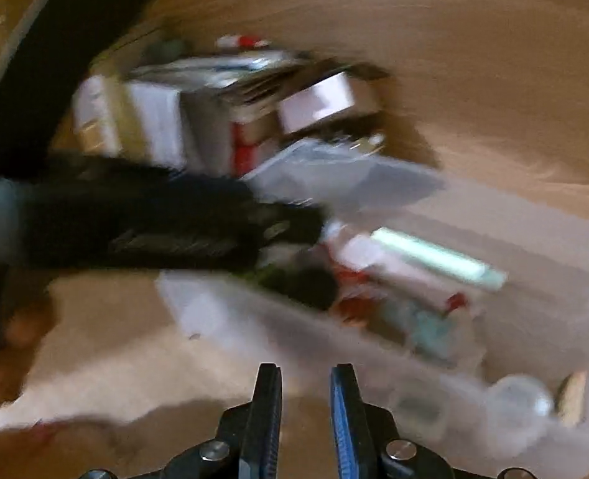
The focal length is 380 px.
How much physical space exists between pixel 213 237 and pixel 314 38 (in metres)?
0.347

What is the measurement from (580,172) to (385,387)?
0.291 meters

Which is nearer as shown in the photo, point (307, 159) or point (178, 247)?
point (178, 247)

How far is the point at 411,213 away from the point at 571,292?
139 mm

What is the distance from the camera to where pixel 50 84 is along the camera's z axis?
79 mm

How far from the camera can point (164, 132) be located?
339mm

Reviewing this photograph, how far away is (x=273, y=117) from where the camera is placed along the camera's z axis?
36.8 cm

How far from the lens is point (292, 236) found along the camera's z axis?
0.165m

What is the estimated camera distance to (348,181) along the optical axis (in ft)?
0.992

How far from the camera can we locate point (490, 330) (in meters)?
0.232

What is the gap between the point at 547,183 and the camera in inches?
12.20

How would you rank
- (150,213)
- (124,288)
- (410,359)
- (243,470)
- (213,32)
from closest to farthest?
(243,470) < (150,213) < (410,359) < (124,288) < (213,32)

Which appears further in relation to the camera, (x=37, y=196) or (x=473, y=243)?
(x=473, y=243)

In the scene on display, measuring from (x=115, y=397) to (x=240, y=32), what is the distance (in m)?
0.410

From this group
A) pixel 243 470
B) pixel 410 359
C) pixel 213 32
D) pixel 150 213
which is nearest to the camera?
pixel 243 470

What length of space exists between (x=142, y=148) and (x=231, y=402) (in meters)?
0.289

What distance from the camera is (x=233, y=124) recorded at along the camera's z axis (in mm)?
360

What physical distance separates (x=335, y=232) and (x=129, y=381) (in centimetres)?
18.3

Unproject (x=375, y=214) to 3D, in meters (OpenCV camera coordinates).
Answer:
(0.065, -0.021, 0.305)

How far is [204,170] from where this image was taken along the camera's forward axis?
1.175 feet

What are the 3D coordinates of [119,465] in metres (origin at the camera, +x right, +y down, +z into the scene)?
(-0.103, 0.127, 0.177)

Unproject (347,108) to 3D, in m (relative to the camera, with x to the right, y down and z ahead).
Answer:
(0.046, -0.116, 0.323)
